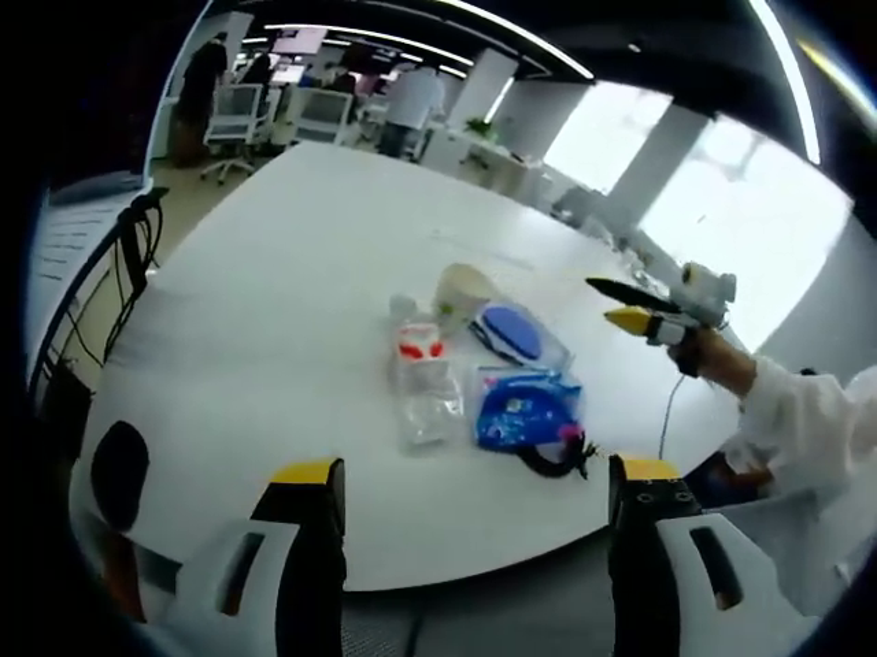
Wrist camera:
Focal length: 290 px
- estimated width of the paper cup at (463, 290) (centimetres): 8.3
- the paper cup at (463, 290) z-depth (centimetres): 33.3
